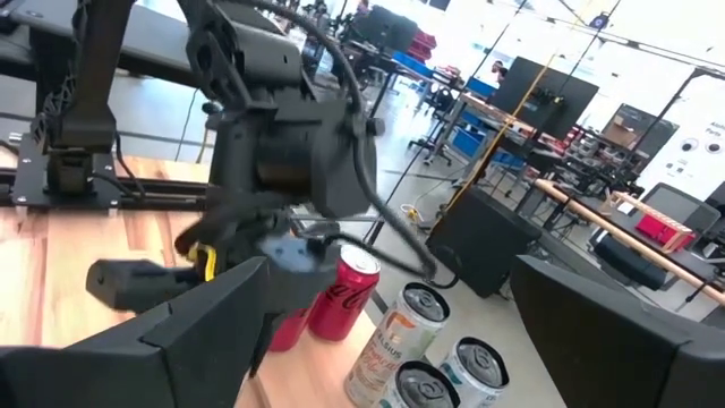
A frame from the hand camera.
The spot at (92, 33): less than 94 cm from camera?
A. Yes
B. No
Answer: A
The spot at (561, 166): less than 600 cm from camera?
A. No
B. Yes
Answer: B
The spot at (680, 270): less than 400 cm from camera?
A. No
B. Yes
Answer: B
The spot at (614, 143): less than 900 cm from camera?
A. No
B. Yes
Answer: B
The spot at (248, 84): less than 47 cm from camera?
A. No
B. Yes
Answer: B
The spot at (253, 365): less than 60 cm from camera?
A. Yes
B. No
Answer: A
